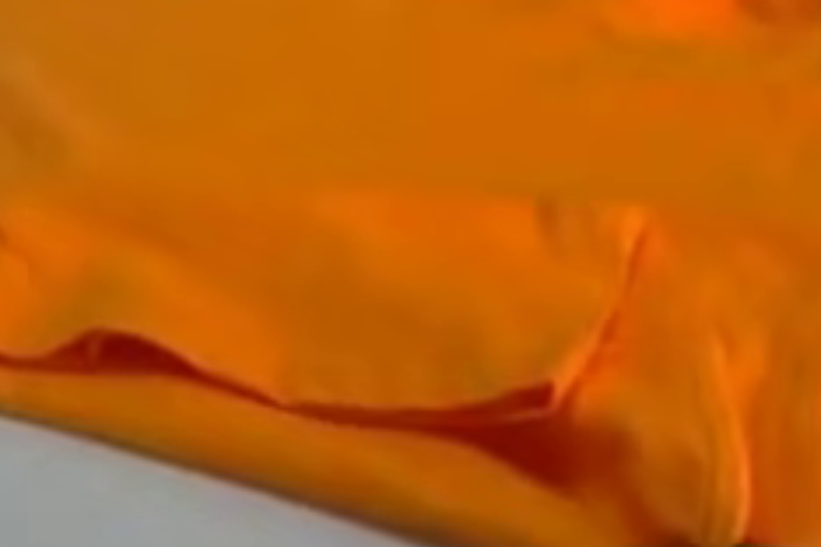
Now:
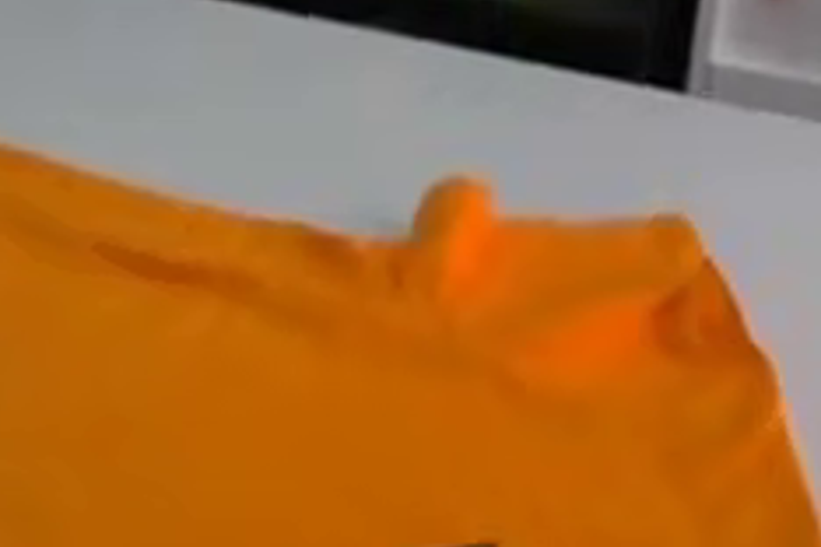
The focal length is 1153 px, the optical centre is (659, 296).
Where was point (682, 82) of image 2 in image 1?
out of view
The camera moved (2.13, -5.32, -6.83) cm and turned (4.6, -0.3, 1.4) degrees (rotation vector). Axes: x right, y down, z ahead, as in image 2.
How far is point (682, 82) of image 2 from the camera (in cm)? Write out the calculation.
Same point in image 1: out of view, so can't triangulate
Estimated depth: about 174.3 cm
